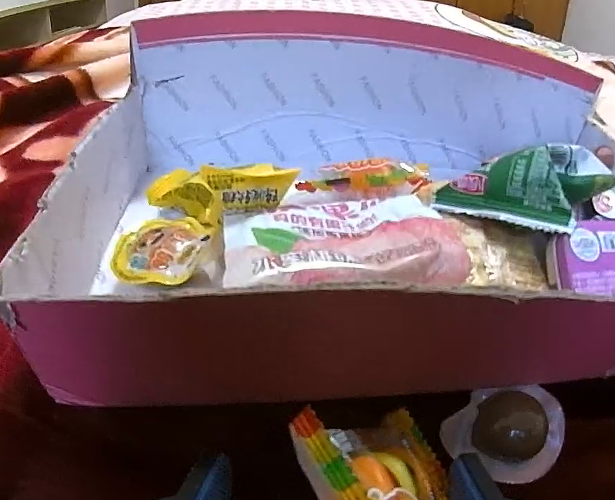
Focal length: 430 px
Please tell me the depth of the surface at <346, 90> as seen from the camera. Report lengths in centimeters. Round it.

23 cm.

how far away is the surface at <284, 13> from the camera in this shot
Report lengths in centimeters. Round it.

20 cm.

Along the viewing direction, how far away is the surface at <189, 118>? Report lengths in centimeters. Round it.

23 cm.

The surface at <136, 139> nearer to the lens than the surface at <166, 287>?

No.

